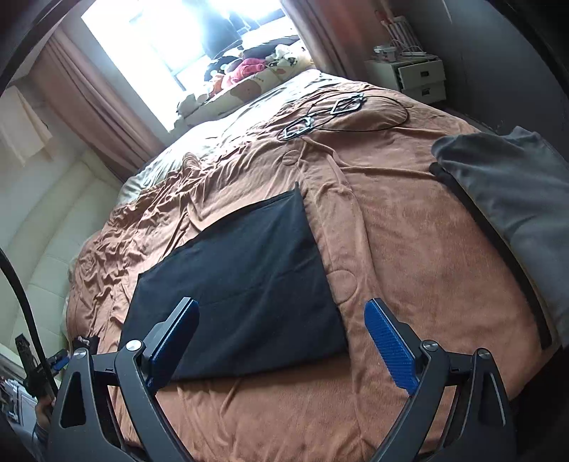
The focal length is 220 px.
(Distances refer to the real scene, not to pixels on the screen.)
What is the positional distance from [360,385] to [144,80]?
86.04 inches

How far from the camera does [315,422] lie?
18.2 centimetres

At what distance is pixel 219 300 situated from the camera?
369 mm

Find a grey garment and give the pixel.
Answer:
[512, 199]

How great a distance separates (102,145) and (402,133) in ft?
6.55

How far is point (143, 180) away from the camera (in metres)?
1.13

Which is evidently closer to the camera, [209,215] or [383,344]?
[383,344]

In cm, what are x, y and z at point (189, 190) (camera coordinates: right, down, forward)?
(-31.5, -17.4, 71.7)

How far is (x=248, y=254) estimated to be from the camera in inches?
16.13

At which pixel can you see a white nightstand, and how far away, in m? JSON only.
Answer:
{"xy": [415, 78], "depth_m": 0.918}

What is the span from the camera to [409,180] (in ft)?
1.15

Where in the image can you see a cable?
(327, 114)

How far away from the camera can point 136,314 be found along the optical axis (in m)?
0.46

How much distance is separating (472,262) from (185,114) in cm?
174.2

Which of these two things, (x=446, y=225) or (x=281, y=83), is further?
(x=281, y=83)

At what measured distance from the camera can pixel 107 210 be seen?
4.641 ft

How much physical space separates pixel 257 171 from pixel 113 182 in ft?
5.57

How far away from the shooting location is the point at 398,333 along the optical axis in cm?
8.1

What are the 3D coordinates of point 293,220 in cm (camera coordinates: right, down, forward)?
(2.3, -3.7, 40.8)

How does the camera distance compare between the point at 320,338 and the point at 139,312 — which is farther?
the point at 139,312
